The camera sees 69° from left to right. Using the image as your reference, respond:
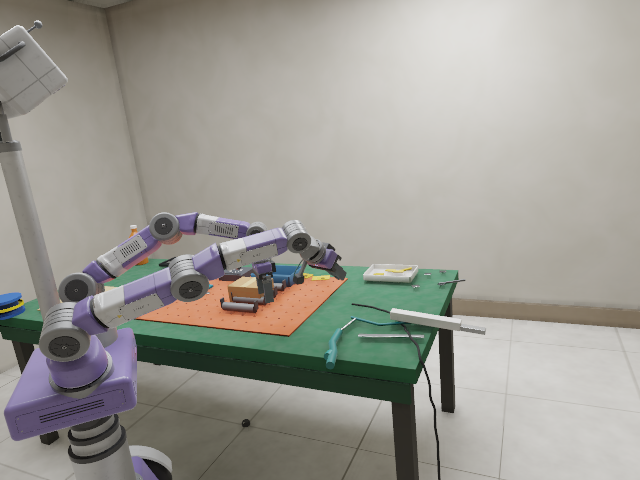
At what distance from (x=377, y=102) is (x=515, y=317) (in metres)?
1.76

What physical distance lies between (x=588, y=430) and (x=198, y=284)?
1.90 meters

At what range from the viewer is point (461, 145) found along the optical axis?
303.8cm

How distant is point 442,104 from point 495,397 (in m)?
1.82

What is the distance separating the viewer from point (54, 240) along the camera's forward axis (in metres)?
3.51

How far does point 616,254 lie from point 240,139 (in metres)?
2.76

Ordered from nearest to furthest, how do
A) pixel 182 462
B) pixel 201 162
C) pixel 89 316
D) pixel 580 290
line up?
1. pixel 89 316
2. pixel 182 462
3. pixel 580 290
4. pixel 201 162

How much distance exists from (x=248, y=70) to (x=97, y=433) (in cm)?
284.8

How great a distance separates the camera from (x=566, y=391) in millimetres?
2346

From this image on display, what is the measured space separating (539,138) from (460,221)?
711 millimetres

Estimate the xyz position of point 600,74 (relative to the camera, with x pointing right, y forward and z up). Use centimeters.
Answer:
(160.0, 263.3, 94.4)

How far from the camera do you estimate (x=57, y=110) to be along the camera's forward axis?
351.9 centimetres

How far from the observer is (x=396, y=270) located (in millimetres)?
2136

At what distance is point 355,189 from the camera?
3.42m

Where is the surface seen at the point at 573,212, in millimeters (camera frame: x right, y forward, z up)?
(1580, 2877, 171)

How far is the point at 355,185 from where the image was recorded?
341.2cm

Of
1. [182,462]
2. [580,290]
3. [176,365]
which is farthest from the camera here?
[580,290]

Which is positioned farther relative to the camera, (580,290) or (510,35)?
(580,290)

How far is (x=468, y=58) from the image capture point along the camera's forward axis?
288.3 centimetres

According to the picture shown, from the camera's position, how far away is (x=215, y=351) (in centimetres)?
166.1

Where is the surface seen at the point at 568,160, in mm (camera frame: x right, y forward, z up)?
(1514, 2812, 484)

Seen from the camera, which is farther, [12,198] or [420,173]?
[420,173]

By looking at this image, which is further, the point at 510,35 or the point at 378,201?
the point at 378,201
